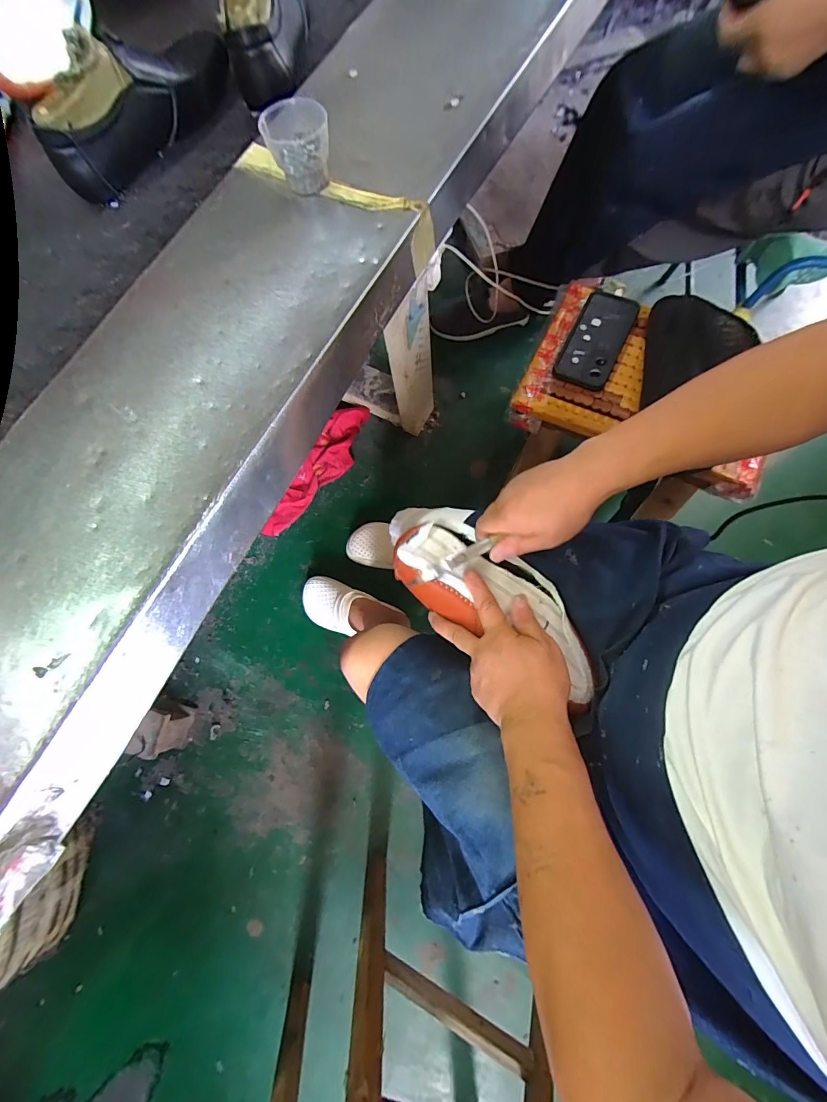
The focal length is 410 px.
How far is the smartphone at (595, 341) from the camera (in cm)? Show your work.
Edge pixels: (617, 296), (574, 385)
Actual span parallel to the image plane: about 15.3 cm
Apparent span = sqrt((617 - 574)^2 + (385 - 296)^2) = 99 px
Depth = focal length * actual span / apparent span = 410 * 15.3 / 99 = 63.4 cm
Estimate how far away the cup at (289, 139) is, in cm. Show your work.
Edge pixels: (298, 96), (298, 194)
Actual span parallel to the image plane: about 9.8 cm
Apparent span = 194 - 96 = 98 px
Depth = focal length * actual span / apparent span = 410 * 9.8 / 98 = 41.0 cm
